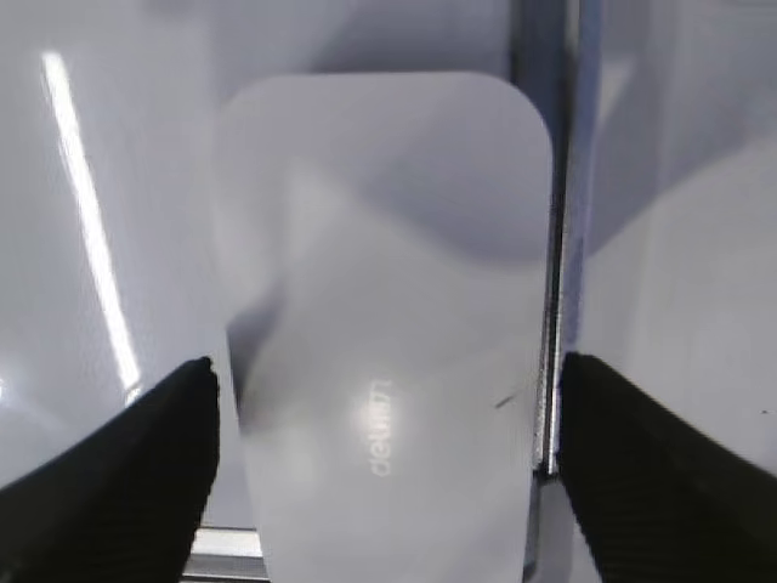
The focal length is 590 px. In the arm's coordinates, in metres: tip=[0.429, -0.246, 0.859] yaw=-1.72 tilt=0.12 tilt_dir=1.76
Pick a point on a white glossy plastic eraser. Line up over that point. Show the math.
White glossy plastic eraser: at (383, 328)
Going straight down, the gripper lands at: (385, 394)
Gap right in the picture ≈ 0.000 m
Gap up in the picture ≈ 0.017 m
Picture right, in the arm's axes = (cos(yaw), sin(yaw)) = (cos(-1.72), sin(-1.72)) = (-0.149, -0.989)
Picture up, in the arm's axes = (-sin(yaw), cos(yaw)) = (0.989, -0.149)
Move = gap right × picture right + gap up × picture up = 0.000 × (-0.149, -0.989) + 0.017 × (0.989, -0.149) = (0.017, -0.003) m
Goal = tip + move = (0.429, -0.246) + (0.017, -0.003) = (0.446, -0.249) m
Distance to move = √(0.017² + (-0.003)²) = 0.017 m
Lined up before the move (within 0.02 m)? 0.017 < 0.02, so yes
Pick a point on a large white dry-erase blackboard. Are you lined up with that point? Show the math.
Large white dry-erase blackboard: at (560, 242)
Going straight down, the gripper lands at: (385, 394)
Gap right in the picture ≈ 0.036 m
Gap up in the picture ≈ 0.024 m
Picture right, in the arm's axes = (cos(yaw), sin(yaw)) = (cos(-1.72), sin(-1.72)) = (-0.149, -0.989)
Picture up, in the arm's axes = (-sin(yaw), cos(yaw)) = (0.989, -0.149)
Move = gap right × picture right + gap up × picture up = 0.036 × (-0.149, -0.989) + 0.024 × (0.989, -0.149) = (0.018, -0.039) m
Goal = tip + move = (0.429, -0.246) + (0.018, -0.039) = (0.447, -0.285) m
Distance to move = √(0.018² + (-0.039)²) = 0.043 m
Lined up (within 0.02 m)? 0.043 ≥ 0.02, so no
